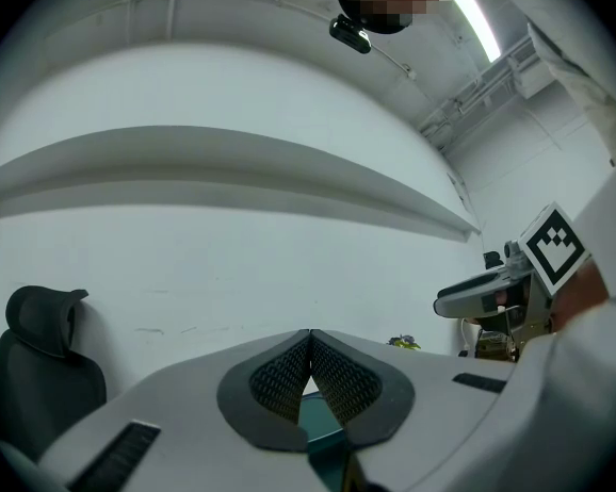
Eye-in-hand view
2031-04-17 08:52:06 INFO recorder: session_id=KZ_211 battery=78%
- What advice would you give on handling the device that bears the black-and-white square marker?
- Hold it by its body and avoid covering or scratching the printed marker.
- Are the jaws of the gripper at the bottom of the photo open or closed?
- Closed at the tips
- Which is at a greater distance from the camera, point x=301, y=278 or point x=189, y=375?
- The farther one is point x=301, y=278.
- I want to know how far the white wall at x=236, y=262 is from the camera. Give it in cm.
- Its depth is about 42.2 centimetres.
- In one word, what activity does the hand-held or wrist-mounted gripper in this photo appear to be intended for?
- Grasping
- Estimate how far from the lens point x=226, y=225 is. Give it in cm.
- 44.4 centimetres.
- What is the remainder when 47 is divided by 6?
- The remainder is 5.
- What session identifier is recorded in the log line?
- KZ_211
